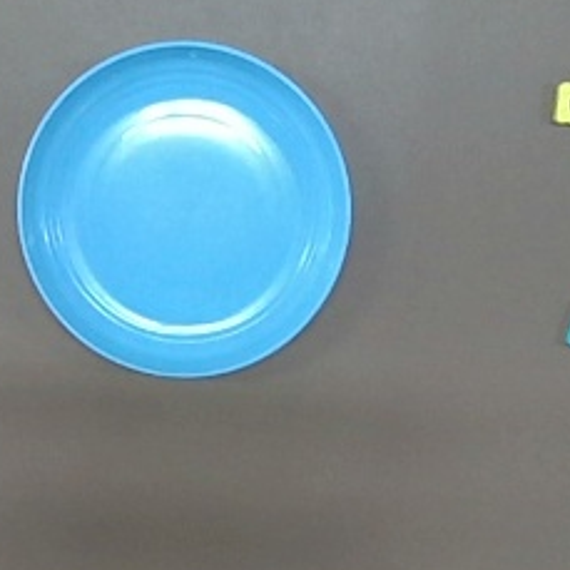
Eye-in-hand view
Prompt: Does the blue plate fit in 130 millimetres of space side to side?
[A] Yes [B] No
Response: B

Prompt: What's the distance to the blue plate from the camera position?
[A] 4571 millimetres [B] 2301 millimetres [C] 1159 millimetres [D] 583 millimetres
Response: D

